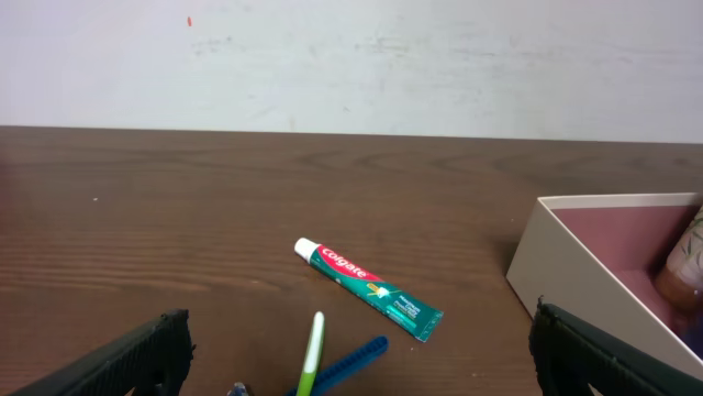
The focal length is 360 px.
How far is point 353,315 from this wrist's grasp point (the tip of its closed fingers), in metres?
0.209

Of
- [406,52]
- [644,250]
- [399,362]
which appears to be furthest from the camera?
[406,52]

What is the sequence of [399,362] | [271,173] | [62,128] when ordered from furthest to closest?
[62,128], [271,173], [399,362]

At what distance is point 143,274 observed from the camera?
0.322 m

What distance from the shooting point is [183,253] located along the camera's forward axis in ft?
1.137

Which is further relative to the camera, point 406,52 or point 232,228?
point 406,52

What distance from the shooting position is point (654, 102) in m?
0.604

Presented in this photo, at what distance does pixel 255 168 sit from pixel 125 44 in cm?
26.8

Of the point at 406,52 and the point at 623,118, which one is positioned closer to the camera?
the point at 406,52

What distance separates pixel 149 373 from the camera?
0.266 ft

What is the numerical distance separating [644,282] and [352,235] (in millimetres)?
287

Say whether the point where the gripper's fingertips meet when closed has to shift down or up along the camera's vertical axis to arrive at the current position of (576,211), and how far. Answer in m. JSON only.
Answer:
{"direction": "up", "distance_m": 0.023}

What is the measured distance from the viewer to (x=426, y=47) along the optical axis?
539 millimetres

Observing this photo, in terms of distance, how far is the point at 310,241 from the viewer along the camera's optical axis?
1.115ft

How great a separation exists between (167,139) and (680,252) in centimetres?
64.7

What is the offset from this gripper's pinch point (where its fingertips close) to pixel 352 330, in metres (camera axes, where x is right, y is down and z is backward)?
(-0.001, 0.070, -0.187)

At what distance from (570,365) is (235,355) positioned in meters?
0.242

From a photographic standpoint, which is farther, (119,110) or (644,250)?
(119,110)

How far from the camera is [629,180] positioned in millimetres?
518

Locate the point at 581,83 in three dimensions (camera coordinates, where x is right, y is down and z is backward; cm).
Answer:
(37.3, -19.0, -58.0)

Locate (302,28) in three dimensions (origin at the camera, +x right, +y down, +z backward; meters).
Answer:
(-0.074, -0.247, -0.514)

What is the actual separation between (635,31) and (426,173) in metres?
0.395

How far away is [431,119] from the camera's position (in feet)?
1.972

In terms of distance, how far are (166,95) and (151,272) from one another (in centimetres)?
34.4

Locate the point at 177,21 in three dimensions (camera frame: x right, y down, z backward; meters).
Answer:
(-0.250, -0.251, -0.500)

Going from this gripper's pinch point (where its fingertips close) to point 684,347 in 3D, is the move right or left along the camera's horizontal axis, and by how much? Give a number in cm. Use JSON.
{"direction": "right", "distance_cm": 16.3}

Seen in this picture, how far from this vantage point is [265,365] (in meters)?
0.254
